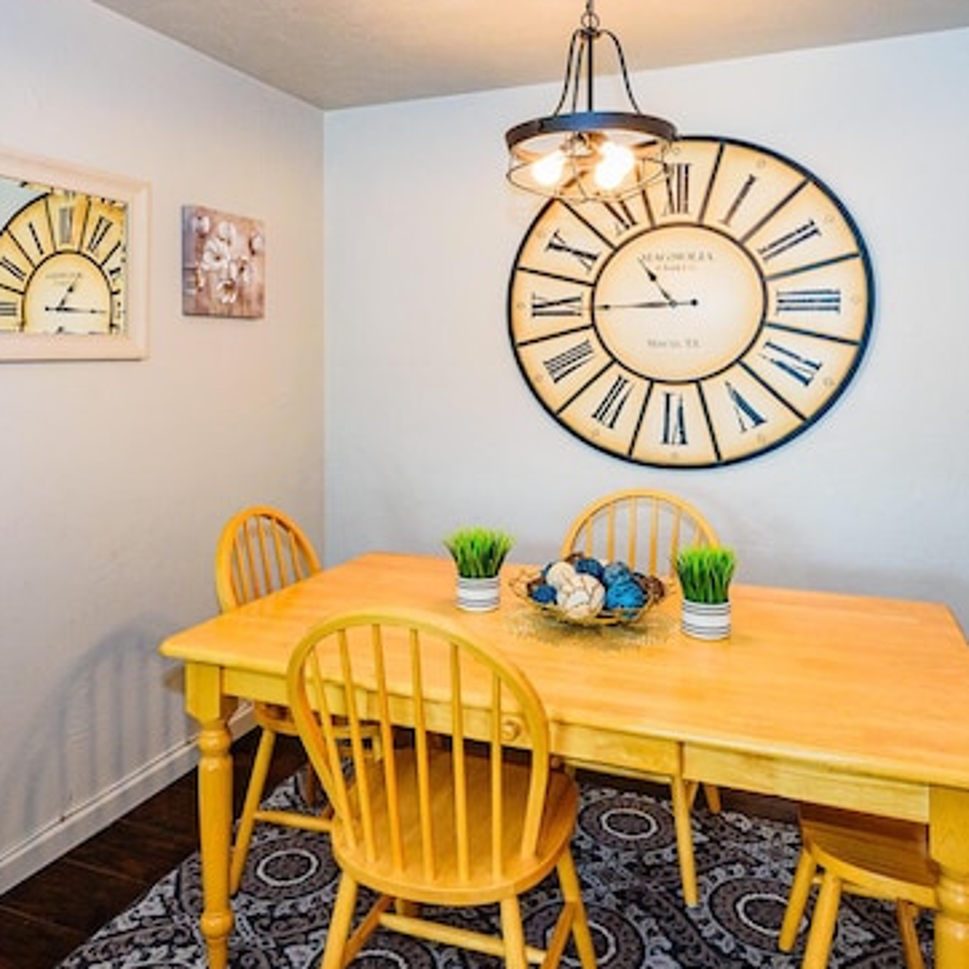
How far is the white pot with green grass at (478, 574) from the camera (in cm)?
210.2
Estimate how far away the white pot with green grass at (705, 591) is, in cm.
189.9
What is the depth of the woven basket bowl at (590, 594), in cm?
191.8
